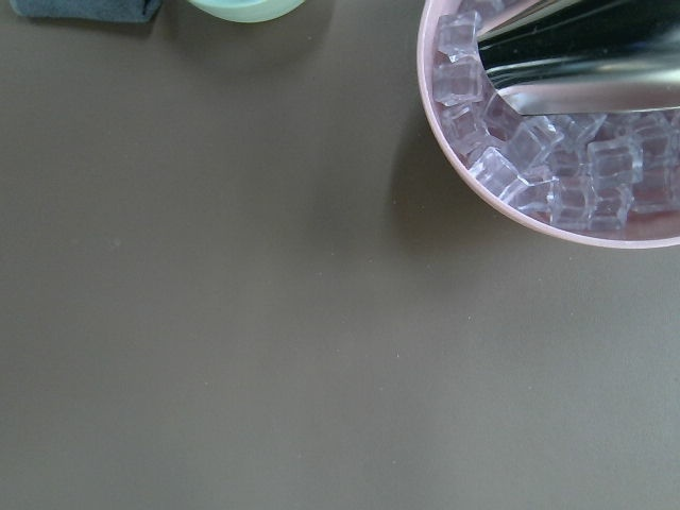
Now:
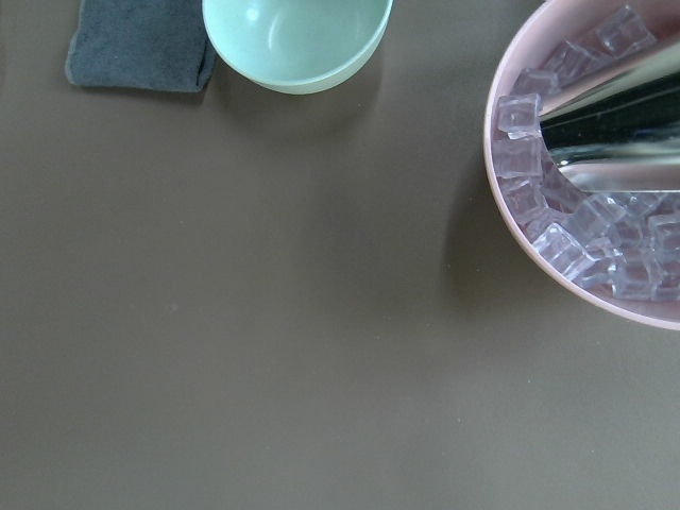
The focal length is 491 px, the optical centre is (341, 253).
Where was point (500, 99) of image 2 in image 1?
[441, 19]
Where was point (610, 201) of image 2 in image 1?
[551, 128]
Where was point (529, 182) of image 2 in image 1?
[470, 109]
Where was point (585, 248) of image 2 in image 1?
[523, 173]
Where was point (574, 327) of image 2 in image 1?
[516, 264]
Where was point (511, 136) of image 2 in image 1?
[451, 59]
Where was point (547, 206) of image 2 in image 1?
[488, 134]
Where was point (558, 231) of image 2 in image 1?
[494, 155]
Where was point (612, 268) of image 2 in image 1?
[550, 196]
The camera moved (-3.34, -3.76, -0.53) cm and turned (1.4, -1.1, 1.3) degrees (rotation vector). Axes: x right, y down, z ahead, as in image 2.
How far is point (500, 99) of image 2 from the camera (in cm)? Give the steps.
Match in image 1: (441, 19)
Lens distortion: small
With the camera's turn undone = (441, 19) rotated by (-1.4, 1.1, -1.3) degrees = (444, 30)
Parallax in y = 30 - 99 = -69 px
Pixels from centre = 30 - 253 = -223 px
Depth = (focal length * move down - pixels from centre * move ahead) / parallax = (491 * (-3.76) - (-223) * (-0.53)) / (-69) = (-1846.16 - 118.19) / (-69) = -1964.35 / (-69) = 28.5 cm
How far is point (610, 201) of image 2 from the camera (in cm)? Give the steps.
Match in image 1: (551, 128)
Lens distortion: small
With the camera's turn undone = (551, 128) rotated by (-1.4, 1.1, -1.3) degrees = (558, 135)
Parallax in y = 135 - 201 = -66 px
Pixels from centre = 135 - 253 = -118 px
Depth = (focal length * move down - pixels from centre * move ahead) / parallax = (491 * (-3.76) - (-118) * (-0.53)) / (-66) = (-1846.16 - 62.54) / (-66) = -1908.7 / (-66) = 28.9 cm
